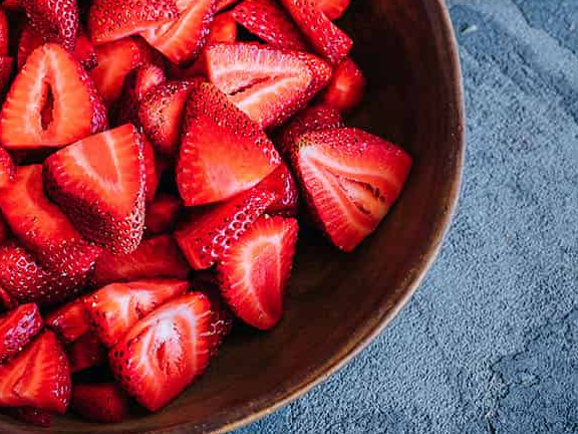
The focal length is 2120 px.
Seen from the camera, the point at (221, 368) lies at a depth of 586mm.
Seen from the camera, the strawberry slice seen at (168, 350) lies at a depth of 574mm.
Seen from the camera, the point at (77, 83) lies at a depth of 591mm.
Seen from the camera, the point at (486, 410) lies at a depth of 617mm.
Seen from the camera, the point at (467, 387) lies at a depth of 619mm.
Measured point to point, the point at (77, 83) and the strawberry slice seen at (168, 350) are 78mm apart.
